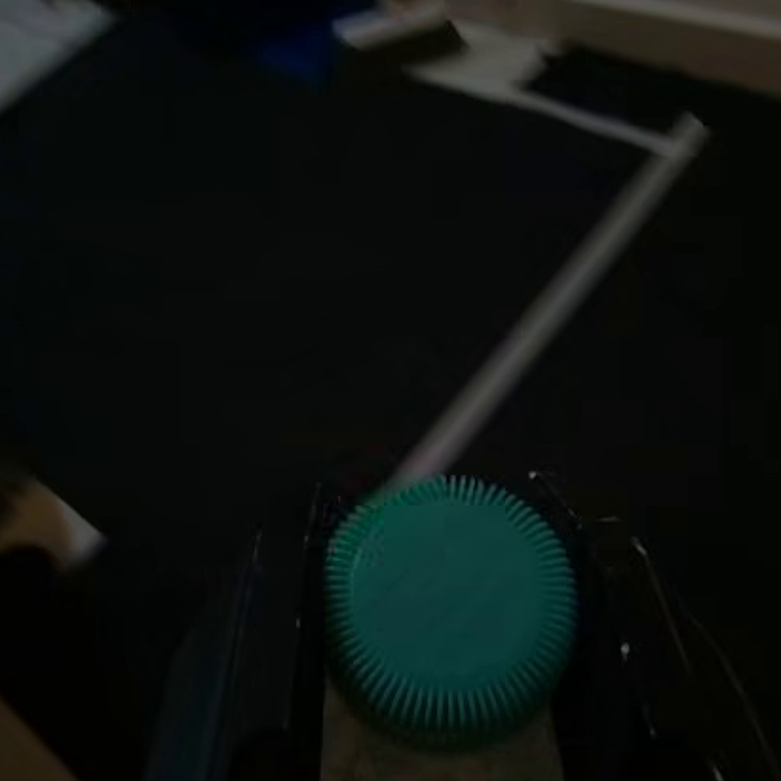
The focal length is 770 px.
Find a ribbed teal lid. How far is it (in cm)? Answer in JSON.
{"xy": [449, 580], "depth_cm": 8.0}
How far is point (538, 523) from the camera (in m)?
0.086
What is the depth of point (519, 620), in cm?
7.5
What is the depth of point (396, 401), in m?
1.050
